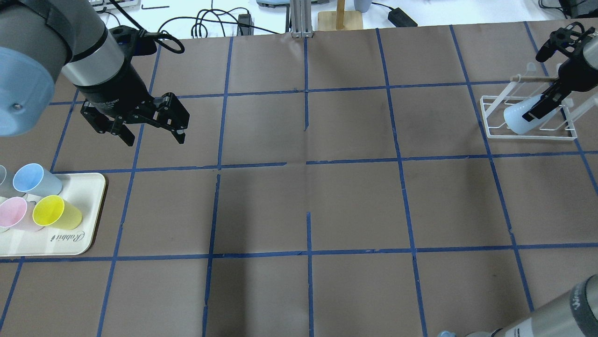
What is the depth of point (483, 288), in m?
0.737
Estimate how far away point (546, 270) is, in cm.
74.3
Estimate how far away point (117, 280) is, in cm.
78.2
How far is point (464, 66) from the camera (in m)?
0.985
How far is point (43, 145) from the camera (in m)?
0.955
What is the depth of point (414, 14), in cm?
119.1
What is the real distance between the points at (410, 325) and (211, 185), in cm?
58.3
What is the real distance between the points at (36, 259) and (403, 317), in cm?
89.4
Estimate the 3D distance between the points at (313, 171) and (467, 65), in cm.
57.9
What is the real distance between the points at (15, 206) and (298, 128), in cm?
74.8
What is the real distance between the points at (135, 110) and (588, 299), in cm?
58.6
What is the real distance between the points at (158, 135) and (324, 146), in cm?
48.2
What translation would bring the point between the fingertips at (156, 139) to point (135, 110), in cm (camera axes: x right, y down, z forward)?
0.7, -3.5, -8.8
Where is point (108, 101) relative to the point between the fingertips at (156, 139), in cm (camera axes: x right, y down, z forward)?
-0.2, -3.7, -14.2
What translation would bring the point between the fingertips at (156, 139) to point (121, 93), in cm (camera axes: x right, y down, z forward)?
1.5, -4.8, -14.1
